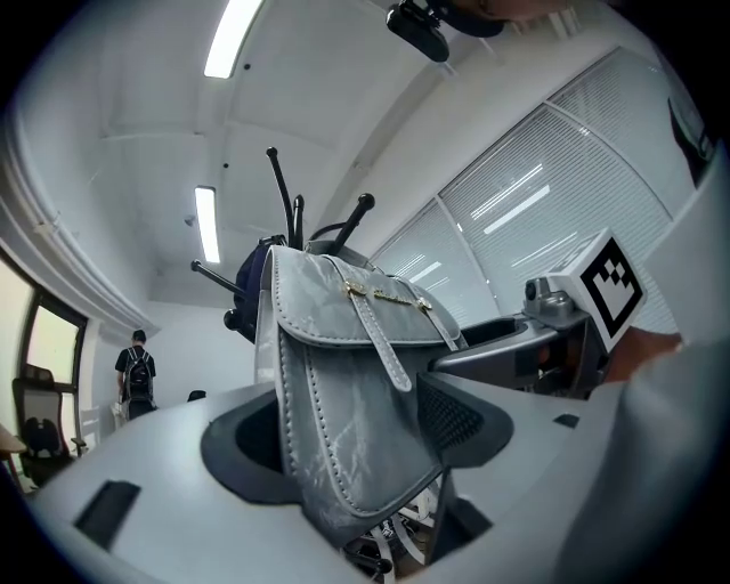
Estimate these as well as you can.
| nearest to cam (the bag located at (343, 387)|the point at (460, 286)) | bag located at (343, 387) |
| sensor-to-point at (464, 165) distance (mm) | 954 |
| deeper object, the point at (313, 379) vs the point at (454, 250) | point at (454, 250) |
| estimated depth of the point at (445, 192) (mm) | 1118 |
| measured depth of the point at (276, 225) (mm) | 2328 |
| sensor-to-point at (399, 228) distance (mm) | 1427 |
